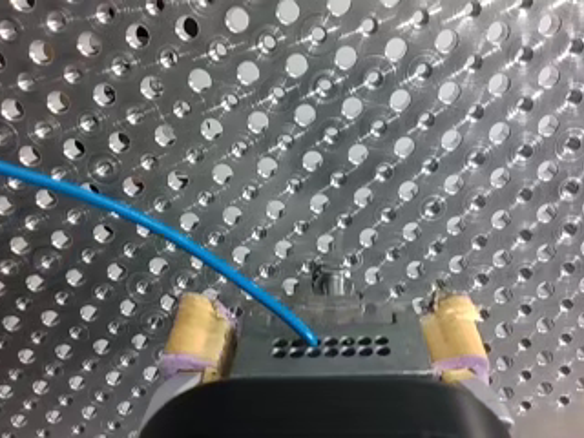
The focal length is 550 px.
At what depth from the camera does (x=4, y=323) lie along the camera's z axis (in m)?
0.278

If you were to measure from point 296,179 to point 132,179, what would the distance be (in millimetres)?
72

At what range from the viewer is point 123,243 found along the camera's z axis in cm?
25.7

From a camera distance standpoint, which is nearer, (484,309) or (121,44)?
(121,44)

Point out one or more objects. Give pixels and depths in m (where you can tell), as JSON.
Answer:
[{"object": "dark connector", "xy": [331, 351]}, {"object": "small metal stud", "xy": [329, 274], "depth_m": 0.251}]

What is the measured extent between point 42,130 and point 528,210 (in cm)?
21.4

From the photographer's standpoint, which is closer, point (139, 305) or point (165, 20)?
point (165, 20)

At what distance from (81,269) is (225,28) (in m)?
0.130

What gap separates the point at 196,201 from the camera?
0.809ft

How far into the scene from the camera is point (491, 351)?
0.896 ft

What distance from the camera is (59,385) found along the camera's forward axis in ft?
0.952

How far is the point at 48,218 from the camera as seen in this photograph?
25.3cm

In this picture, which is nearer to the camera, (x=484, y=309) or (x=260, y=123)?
(x=260, y=123)

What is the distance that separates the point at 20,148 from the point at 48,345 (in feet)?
0.333

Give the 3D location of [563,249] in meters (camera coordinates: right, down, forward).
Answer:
(0.126, 0.014, 0.250)

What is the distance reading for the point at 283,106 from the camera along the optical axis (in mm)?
228

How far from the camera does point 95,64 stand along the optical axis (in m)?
0.226

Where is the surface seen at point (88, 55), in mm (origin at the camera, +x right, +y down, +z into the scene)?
(-80, -65, 225)
